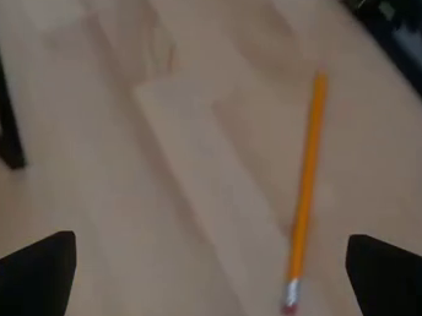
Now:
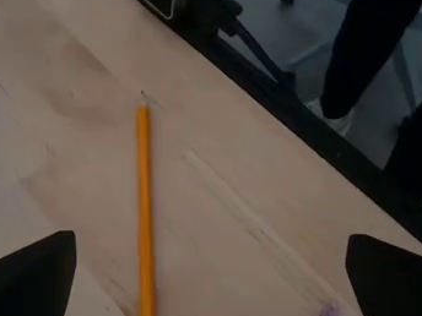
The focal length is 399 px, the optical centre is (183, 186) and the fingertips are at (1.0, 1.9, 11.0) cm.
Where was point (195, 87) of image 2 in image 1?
[367, 68]
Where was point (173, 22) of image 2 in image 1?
[360, 9]
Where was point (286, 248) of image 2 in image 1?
[421, 217]
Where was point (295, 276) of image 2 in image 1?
out of view
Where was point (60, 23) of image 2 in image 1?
out of view
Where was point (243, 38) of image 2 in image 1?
out of view
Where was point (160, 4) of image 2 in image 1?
out of view
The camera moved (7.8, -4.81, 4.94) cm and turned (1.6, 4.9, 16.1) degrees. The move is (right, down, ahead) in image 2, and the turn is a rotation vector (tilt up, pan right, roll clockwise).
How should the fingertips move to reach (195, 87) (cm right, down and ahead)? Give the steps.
In image 1: (367, 68)
Lens distortion: small
Without the rotation = (367, 68) rotated by (-1.6, -4.9, -16.1) degrees = (290, 44)
Shift in x = 290 - 195 = 95 px
Pixels from centre = 290 - 183 = 107 px
Depth = (focal length * move right - pixels from centre * move ahead) / shift = (399 * 7.8 - 107 * 4.94) / 95 = (3112.2 - 528.58) / 95 = 2583.62 / 95 = 27.2 cm
Right of the camera = (x - centre x) * depth / focal length = (195 - 183) * 27.2 / 399 = 0.8 cm
Down from the camera = (y - centre y) * depth / focal length = (87 - 186) * 27.2 / 399 = -6.7 cm
From the fingertips = (right, down, depth) - fingertips = (0.8, -6.7, 27.2) - (1.0, 1.9, 11.0) = (-0.2, -8.6, 16.2) cm
Is that point where the fingertips would close? no
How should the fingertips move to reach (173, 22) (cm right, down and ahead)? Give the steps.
In image 1: (360, 9)
Lens distortion: small
Without the rotation = (360, 9) rotated by (-1.6, -4.9, -16.1) degrees = (268, -9)
Shift in x = 268 - 173 = 95 px
Pixels from centre = 268 - 183 = 85 px
Depth = (focal length * move right - pixels from centre * move ahead) / shift = (399 * 7.8 - 85 * 4.94) / 95 = (3112.2 - 419.9) / 95 = 2692.3 / 95 = 28.3 cm
Right of the camera = (x - centre x) * depth / focal length = (173 - 183) * 28.3 / 399 = -0.7 cm
Down from the camera = (y - centre y) * depth / focal length = (22 - 186) * 28.3 / 399 = -11.6 cm
From the fingertips = (right, down, depth) - fingertips = (-0.7, -11.6, 28.3) - (1.0, 1.9, 11.0) = (-1.7, -13.5, 17.3) cm
Is that point where the fingertips would close? no
